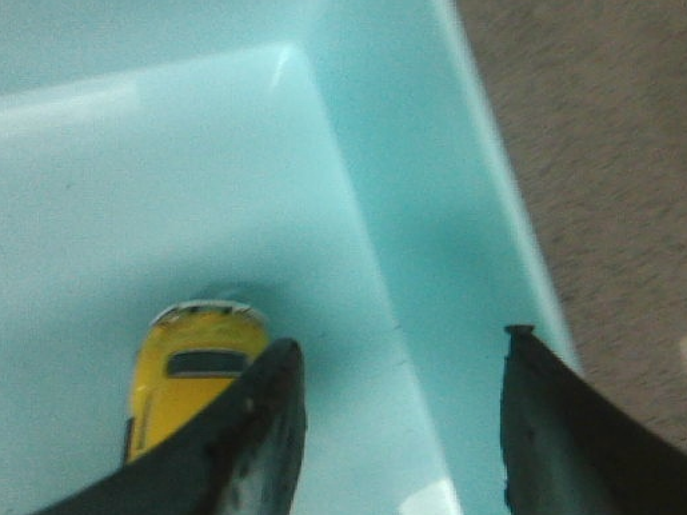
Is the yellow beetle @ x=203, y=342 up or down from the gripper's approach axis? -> Down.
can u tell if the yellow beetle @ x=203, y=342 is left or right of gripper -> Left.
